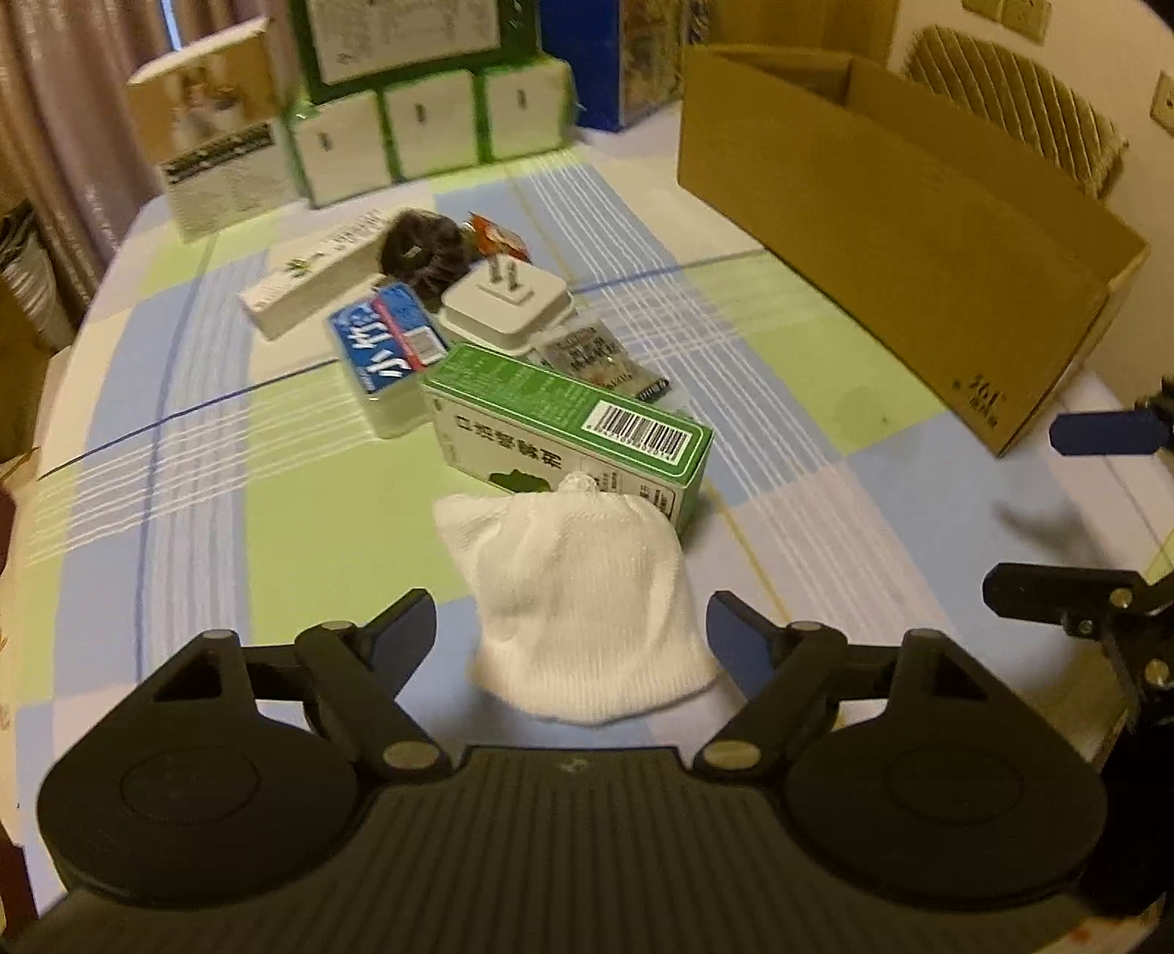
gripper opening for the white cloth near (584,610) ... 8cm
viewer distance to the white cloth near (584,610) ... 18cm
